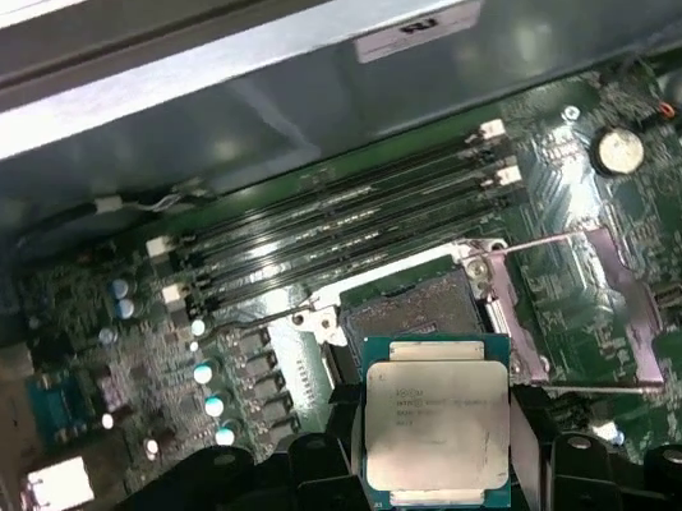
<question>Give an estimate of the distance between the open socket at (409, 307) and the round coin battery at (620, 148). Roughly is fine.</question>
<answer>0.12 m</answer>
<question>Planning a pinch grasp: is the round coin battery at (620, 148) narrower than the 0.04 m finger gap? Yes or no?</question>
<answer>yes</answer>
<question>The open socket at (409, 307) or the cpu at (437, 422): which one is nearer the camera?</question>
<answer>The cpu is closer.</answer>
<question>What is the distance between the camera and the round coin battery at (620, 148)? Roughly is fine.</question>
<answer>About 0.22 m from the camera.</answer>
